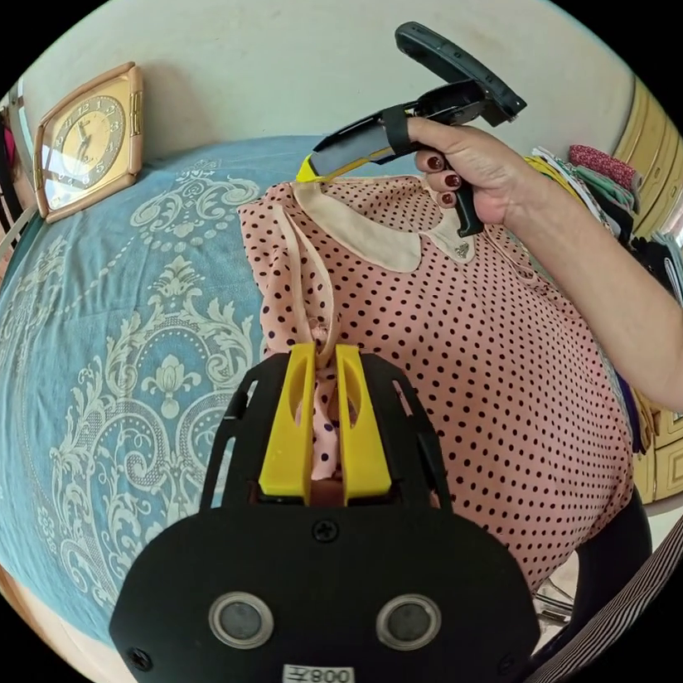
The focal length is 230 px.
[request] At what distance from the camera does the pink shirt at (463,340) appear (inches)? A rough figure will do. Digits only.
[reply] 9
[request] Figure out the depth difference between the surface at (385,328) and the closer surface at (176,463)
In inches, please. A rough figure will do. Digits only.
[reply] 3
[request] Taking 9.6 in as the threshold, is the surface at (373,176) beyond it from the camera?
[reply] Yes.
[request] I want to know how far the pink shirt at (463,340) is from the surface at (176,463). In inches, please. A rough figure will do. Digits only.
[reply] 12
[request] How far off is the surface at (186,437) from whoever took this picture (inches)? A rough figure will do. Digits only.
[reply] 6
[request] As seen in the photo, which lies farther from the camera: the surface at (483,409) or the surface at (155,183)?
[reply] surface at (155,183)
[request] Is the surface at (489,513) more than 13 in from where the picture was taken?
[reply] No.
